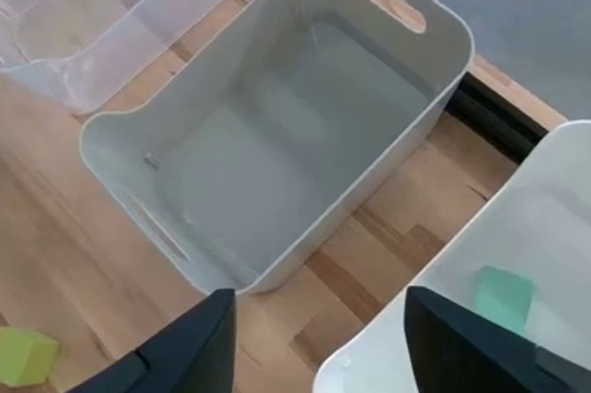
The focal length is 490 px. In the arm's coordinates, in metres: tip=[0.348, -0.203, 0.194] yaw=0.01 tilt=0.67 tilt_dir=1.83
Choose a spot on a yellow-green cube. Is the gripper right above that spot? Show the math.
Yellow-green cube: at (21, 355)
Spot straight below the gripper: (355, 340)
Error right in the image ~ -0.211 m
Error up in the image ~ -0.006 m
Image right, in the arm's axes = (cos(yaw), sin(yaw)) = (cos(0.01), sin(0.01)) = (1.000, 0.010)
Image up, in the arm's axes = (-sin(yaw), cos(yaw)) = (-0.010, 1.000)
Move = error right * image right + error up * image up = -0.211 * (1.000, 0.010) + (-0.006) * (-0.010, 1.000) = (-0.211, -0.008) m
New position = tip + move = (0.348, -0.203) + (-0.211, -0.008) = (0.137, -0.211) m
Length of the move = sqrt((-0.211)**2 + (-0.008)**2) = 0.211 m
Lined up (within 0.02 m)? 0.211 >= 0.02, so no
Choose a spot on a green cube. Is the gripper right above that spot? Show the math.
Green cube: at (503, 289)
Spot straight below the gripper: (355, 340)
Error right in the image ~ 0.084 m
Error up in the image ~ 0.030 m
Image right, in the arm's axes = (cos(yaw), sin(yaw)) = (cos(0.01), sin(0.01)) = (1.000, 0.010)
Image up, in the arm's axes = (-sin(yaw), cos(yaw)) = (-0.010, 1.000)
Move = error right * image right + error up * image up = 0.084 * (1.000, 0.010) + 0.030 * (-0.010, 1.000) = (0.084, 0.031) m
New position = tip + move = (0.348, -0.203) + (0.084, 0.031) = (0.432, -0.172) m
Length of the move = sqrt(0.084**2 + 0.031**2) = 0.090 m
Lined up (within 0.02 m)? 0.090 >= 0.02, so no
